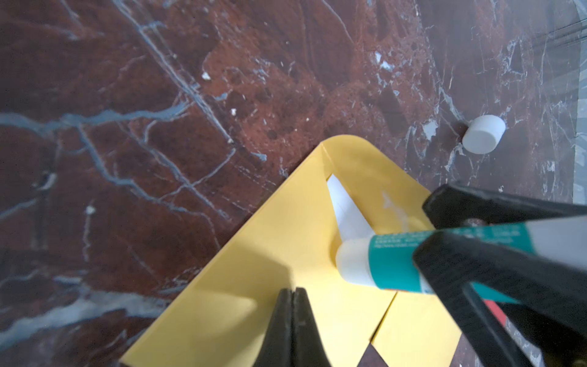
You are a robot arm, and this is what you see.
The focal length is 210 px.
1. If objects are stored in an array ordered by image column, with index 0 at the left, which gets the last index: the envelope at pixel (270, 254) or the glue stick at pixel (381, 264)? Return JSON.
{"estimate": "the glue stick"}
2. If a sheet were pulled sideways across the picture so it covered the envelope at pixel (270, 254) before the glue stick at pixel (381, 264), which side would it come from, left or right? Return JSON.
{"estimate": "left"}
